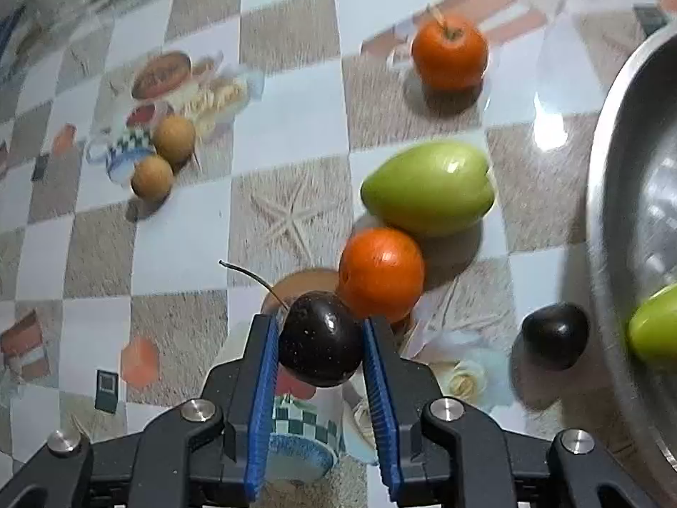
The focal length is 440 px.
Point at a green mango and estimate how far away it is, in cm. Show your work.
Position in the image: (433, 190)
Edge pixels: (366, 206), (488, 175)
Size in pixels = √((488 - 366)² + (206 - 175)²) = 126 px
Real size ≈ 5.0 cm
Depth = focal length × real size / size in pixels = 440 × 5.0 / 126 = 17.5 cm
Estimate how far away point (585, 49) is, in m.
0.186
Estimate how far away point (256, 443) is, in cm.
7.1
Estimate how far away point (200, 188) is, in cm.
24.4
